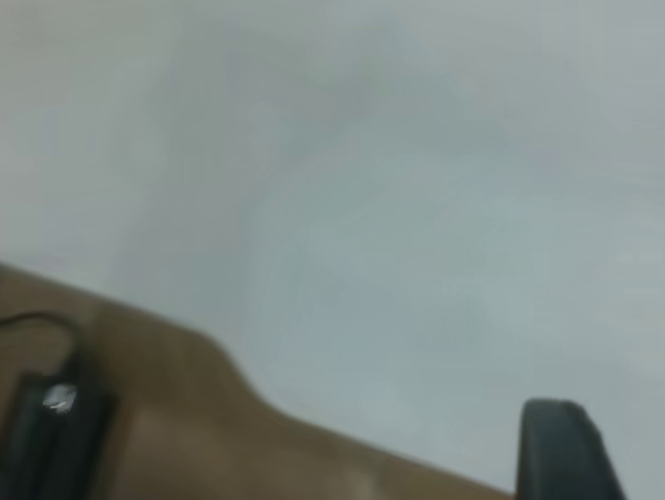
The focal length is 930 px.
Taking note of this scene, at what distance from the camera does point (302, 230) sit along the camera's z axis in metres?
0.462

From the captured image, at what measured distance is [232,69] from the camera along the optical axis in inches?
19.38

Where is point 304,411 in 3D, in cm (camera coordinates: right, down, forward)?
(-1.3, 7.6, 43.6)

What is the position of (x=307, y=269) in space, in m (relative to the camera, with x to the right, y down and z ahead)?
(-0.012, 0.009, 0.456)

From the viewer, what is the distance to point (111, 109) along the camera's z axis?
49.7cm

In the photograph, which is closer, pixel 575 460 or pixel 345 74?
pixel 575 460

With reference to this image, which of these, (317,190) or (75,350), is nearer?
(317,190)

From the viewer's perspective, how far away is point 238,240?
1.526 feet

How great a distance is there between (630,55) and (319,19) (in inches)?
6.26

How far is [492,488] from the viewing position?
418 millimetres

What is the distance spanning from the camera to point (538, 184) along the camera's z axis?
1.479 feet

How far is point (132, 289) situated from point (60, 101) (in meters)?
0.116

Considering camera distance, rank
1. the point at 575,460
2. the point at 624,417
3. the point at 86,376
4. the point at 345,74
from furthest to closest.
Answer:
the point at 86,376, the point at 345,74, the point at 624,417, the point at 575,460

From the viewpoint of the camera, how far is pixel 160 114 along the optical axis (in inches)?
19.35

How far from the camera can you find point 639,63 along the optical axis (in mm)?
460

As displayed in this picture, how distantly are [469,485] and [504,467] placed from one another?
19 millimetres

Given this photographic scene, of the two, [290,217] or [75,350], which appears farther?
[75,350]

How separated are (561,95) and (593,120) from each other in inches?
0.79

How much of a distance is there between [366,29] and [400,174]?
8.3 cm

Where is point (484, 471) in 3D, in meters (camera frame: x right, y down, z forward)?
(0.068, 0.099, 0.417)

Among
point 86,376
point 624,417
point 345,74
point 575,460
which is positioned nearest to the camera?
point 575,460

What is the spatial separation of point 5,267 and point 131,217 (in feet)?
0.233

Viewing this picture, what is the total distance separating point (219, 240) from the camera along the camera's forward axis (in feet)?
1.530
